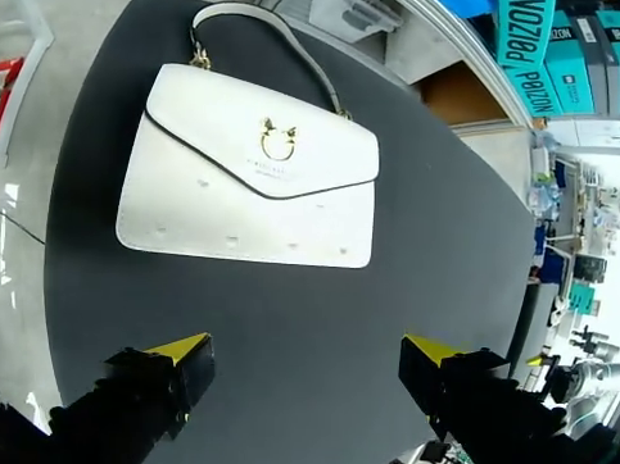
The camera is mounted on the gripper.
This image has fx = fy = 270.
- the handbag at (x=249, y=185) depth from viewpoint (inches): 6.9
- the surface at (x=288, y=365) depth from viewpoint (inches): 10.7
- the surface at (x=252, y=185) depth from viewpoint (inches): 6.9
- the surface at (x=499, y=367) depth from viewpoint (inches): 2.4
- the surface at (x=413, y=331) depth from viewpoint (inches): 14.9
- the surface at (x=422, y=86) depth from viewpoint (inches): 49.9
